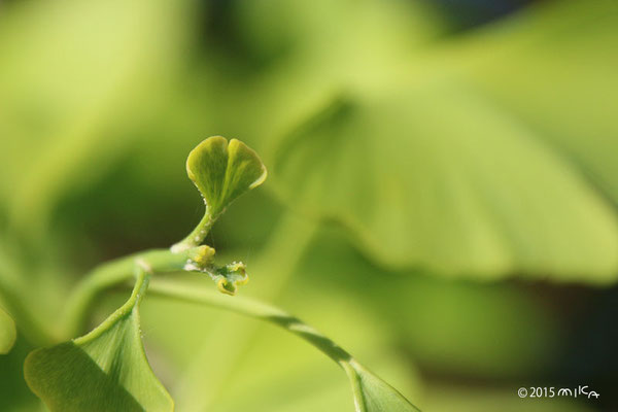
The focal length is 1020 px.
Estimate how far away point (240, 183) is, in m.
0.108
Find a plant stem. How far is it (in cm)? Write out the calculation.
Location: (251, 312)
Edges: (152, 279), (350, 355)
Apparent size = sqrt((350 - 152)^2 + (355 - 279)^2) = 212 px
Physical size ≈ 2.4 cm
Distance = focal length * physical size / apparent size = 1020 * 2.4 / 212 = 11.5 cm
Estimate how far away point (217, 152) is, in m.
0.105
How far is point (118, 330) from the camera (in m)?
0.106
